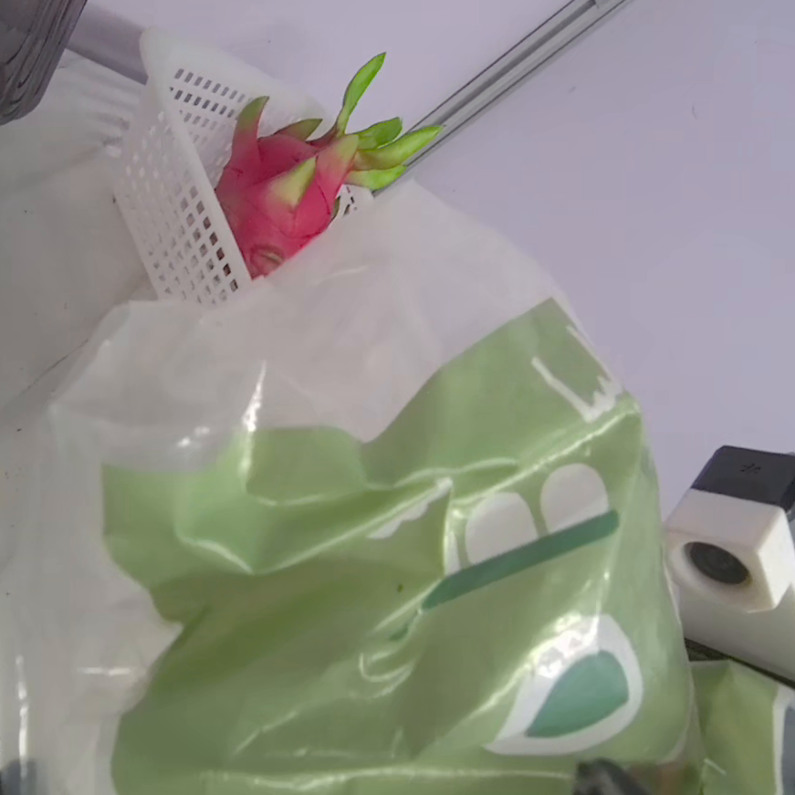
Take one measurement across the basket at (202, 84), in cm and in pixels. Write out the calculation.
Real span ≈ 16.9 cm
Edge pixels: (146, 266), (242, 63)
Span in the image = √((242 - 146)² + (266 - 63)²) = 225 px
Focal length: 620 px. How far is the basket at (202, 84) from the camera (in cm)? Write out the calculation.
Depth = focal length · real span / span in the image = 620 · 16.9 / 225 = 46.6 cm
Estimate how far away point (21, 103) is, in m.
0.399
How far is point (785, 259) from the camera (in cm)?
64.6
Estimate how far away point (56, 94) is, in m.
0.462
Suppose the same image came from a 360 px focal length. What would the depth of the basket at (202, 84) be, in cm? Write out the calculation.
Depth = focal length · real span / span in the image = 360 · 16.9 / 225 = 27.0 cm
